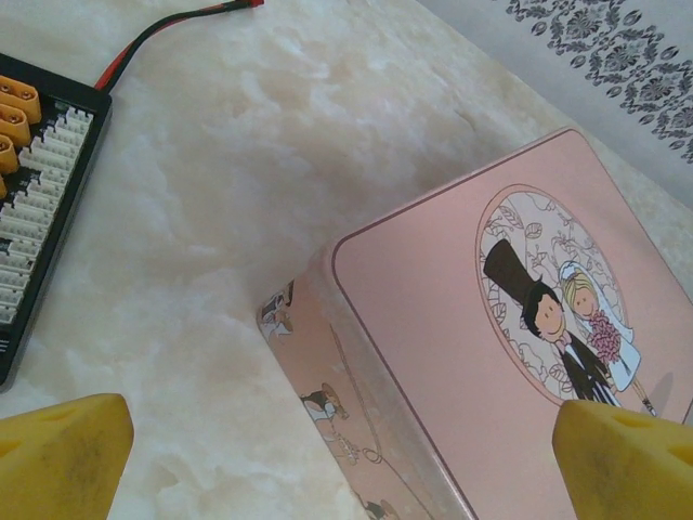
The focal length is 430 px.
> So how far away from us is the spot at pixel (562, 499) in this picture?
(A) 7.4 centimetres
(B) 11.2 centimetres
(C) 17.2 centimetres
C
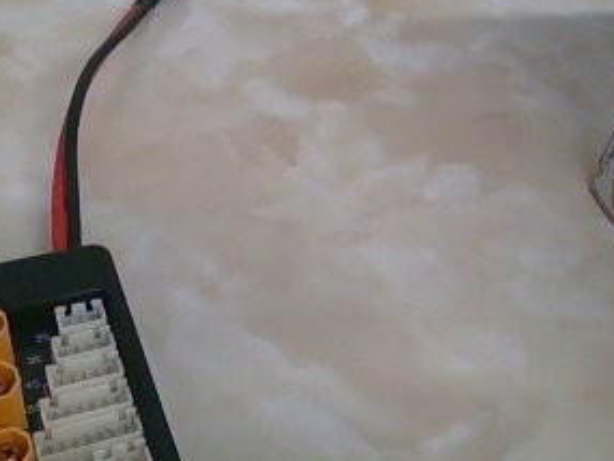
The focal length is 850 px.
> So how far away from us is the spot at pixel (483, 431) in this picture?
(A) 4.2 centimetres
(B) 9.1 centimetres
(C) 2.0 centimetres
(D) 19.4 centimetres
D
